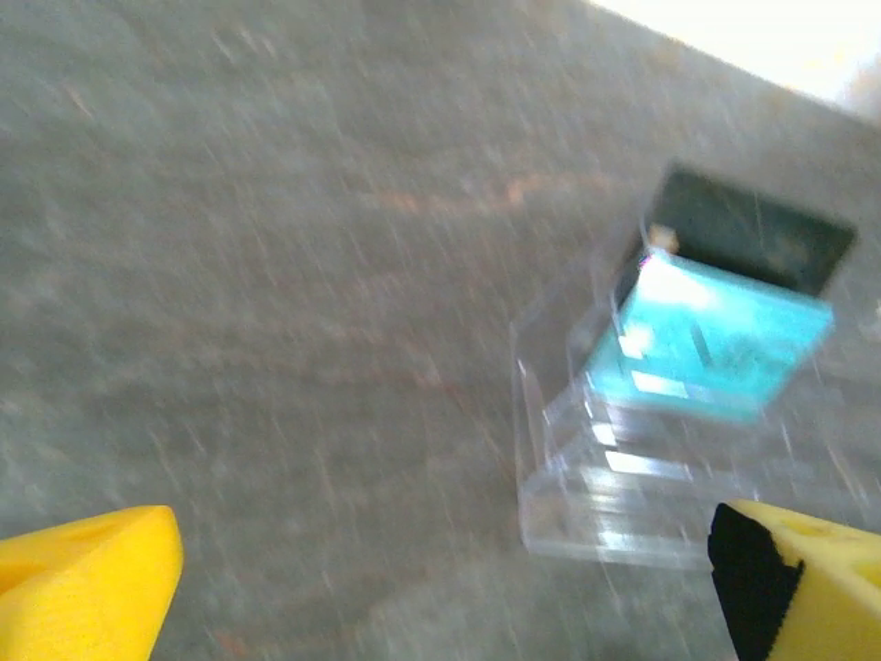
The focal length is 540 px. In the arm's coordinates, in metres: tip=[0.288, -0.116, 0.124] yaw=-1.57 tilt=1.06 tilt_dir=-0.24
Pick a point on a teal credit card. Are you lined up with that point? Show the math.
Teal credit card: pixel (709, 329)
Spot straight below the gripper: (313, 598)
Gap right in the picture ~ 0.121 m
Gap up in the picture ~ 0.087 m
Picture right, in the arm's axes = (cos(yaw), sin(yaw)) = (cos(-1.57), sin(-1.57)) = (0.001, -1.000)
Picture up, in the arm's axes = (-sin(yaw), cos(yaw)) = (1.000, 0.001)
Move = gap right * picture right + gap up * picture up = 0.121 * (0.001, -1.000) + 0.087 * (1.000, 0.001) = (0.087, -0.121) m
New position = tip + move = (0.288, -0.116) + (0.087, -0.121) = (0.375, -0.237) m
Distance to move = sqrt(0.087**2 + (-0.121)**2) = 0.149 m
Lined up (within 0.02 m)? 0.149 >= 0.02, so no
